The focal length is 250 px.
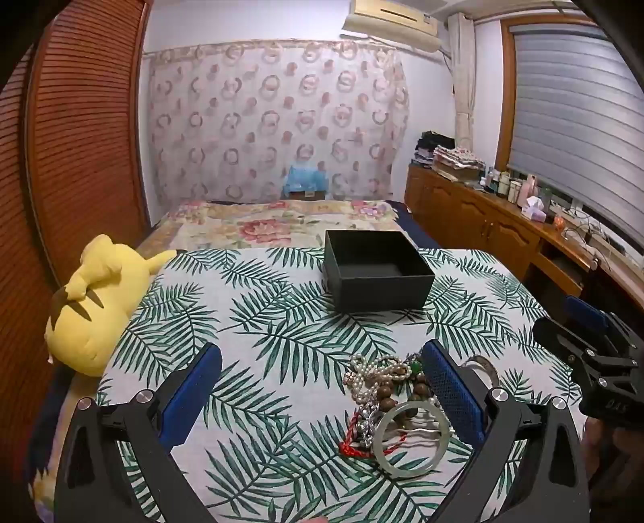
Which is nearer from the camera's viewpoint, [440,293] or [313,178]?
[440,293]

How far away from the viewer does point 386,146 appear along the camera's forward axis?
195.5cm

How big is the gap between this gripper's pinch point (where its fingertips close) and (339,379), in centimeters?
12.6

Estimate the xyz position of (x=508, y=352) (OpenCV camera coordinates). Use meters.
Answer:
(0.253, 0.106, 0.254)

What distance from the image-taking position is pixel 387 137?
1.909m

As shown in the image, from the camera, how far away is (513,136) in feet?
4.176

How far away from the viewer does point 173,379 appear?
72 mm

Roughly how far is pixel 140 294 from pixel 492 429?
2.367 ft

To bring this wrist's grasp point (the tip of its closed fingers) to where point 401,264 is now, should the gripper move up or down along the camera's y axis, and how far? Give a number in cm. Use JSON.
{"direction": "up", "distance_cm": 5.1}

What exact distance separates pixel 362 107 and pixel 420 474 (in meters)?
2.278

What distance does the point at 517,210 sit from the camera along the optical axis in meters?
1.124

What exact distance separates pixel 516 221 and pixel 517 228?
4.2 cm

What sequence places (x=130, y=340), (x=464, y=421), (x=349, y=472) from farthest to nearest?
1. (x=130, y=340)
2. (x=349, y=472)
3. (x=464, y=421)

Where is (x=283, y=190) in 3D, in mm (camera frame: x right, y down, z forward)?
(-333, -727, 2047)

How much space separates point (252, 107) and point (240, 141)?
1.010ft

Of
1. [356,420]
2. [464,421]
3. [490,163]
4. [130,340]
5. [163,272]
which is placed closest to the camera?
[464,421]

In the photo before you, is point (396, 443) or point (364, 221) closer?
point (396, 443)

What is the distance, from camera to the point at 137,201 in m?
0.988

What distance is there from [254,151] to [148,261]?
1.584m

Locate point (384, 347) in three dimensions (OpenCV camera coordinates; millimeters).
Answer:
(72, 84, 269)

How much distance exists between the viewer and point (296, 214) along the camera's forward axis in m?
1.341

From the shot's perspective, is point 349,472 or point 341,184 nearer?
point 349,472

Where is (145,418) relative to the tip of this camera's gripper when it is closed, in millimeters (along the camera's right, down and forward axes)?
(-53, 9, -80)

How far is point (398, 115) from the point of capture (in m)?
1.808

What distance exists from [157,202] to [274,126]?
1.276 m

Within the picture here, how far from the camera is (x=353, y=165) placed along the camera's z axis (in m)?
2.035

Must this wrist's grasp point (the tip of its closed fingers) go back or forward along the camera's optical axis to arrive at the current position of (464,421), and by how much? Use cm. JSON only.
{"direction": "back", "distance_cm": 6.8}
